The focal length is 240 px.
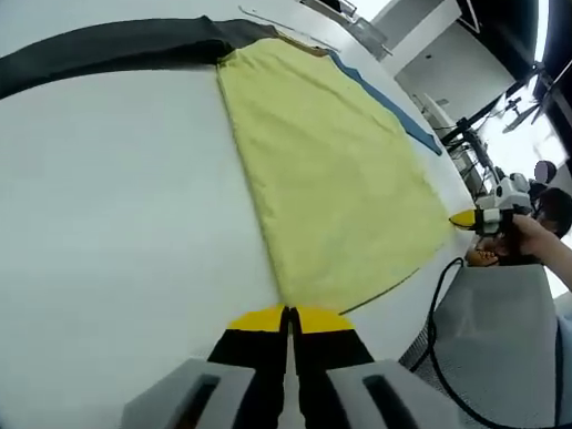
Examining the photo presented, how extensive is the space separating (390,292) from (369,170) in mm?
136

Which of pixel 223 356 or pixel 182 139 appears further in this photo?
pixel 182 139

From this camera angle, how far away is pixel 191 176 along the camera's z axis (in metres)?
0.13

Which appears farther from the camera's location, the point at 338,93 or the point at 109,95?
the point at 338,93

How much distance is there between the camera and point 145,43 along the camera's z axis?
0.15 meters

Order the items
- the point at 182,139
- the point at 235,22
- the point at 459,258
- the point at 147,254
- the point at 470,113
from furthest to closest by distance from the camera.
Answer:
the point at 470,113 → the point at 459,258 → the point at 235,22 → the point at 182,139 → the point at 147,254

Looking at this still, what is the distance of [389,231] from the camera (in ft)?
0.71

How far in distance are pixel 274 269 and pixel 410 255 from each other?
6.52 inches

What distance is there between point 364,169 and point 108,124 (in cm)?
24.0

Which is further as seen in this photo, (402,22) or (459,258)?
(402,22)

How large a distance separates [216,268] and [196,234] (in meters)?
0.02

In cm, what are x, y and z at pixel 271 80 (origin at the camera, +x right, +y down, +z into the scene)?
(-1.7, -14.6, 22.5)

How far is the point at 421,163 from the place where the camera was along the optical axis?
0.39 metres

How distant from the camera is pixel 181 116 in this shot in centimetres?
14.6

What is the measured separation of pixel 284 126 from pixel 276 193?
0.07m

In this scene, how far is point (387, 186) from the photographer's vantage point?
254 mm

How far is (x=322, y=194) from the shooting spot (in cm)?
18.6

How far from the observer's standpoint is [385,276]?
18.5 cm

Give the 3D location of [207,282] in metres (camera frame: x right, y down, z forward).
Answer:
(-0.040, 0.035, 0.111)

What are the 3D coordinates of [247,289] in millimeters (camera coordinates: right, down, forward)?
(-21, 41, 121)

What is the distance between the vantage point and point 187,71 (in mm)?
171

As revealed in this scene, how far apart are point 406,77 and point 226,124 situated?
5.52m

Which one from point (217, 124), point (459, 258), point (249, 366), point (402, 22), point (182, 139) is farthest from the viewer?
point (402, 22)
